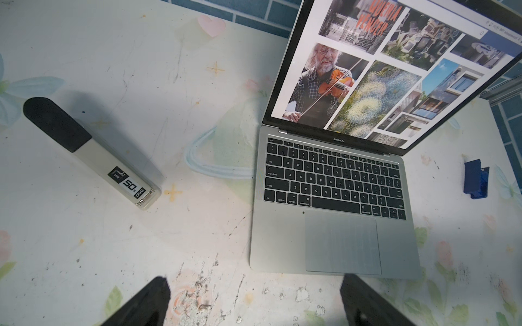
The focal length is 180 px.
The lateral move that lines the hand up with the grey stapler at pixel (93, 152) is 0.181 metres to the left.
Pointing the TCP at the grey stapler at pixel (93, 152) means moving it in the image up.
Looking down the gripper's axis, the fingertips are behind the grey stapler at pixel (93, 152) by 0.131 metres.
